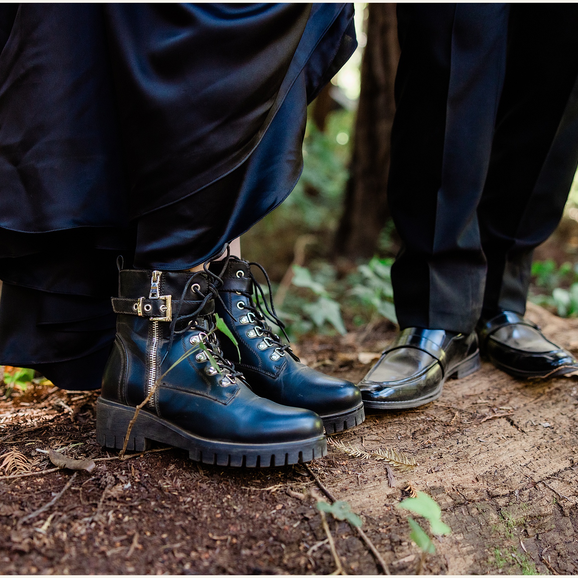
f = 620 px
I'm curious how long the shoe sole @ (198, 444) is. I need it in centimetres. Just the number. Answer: 25.2
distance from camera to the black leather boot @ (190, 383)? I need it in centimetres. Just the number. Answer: 69.5
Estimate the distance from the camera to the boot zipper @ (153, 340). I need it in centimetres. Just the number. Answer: 71.7
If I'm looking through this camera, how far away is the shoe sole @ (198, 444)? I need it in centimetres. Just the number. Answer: 67.3
